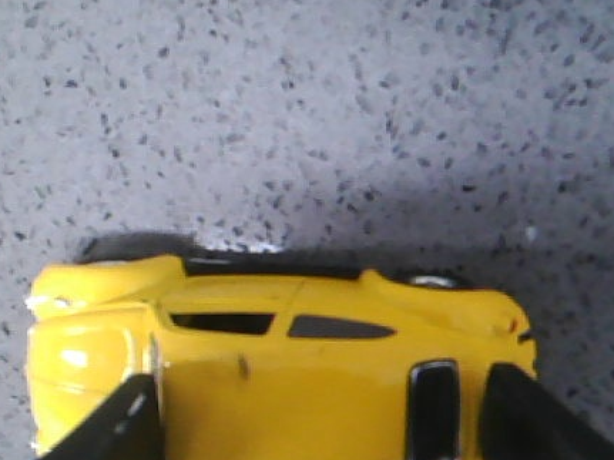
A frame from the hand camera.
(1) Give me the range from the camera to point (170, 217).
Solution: 6.2 inches
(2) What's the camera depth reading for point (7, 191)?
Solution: 6.4 inches
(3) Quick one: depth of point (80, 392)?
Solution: 5.0 inches
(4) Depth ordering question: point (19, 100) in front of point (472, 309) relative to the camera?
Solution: no
